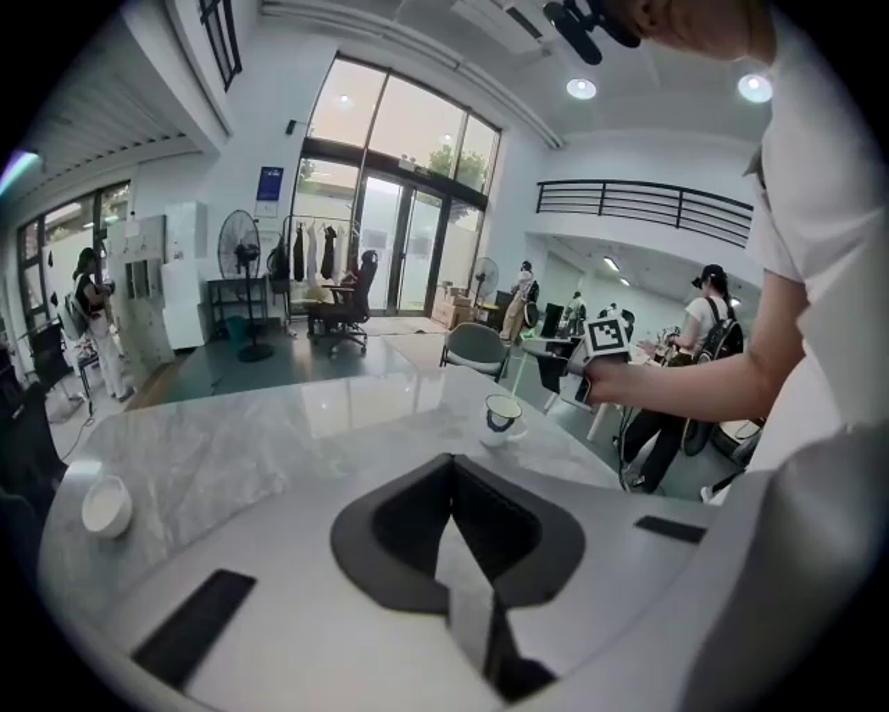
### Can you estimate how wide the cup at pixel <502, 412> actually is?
Something like 73 mm.

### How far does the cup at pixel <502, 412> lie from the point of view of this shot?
Its depth is about 393 mm.

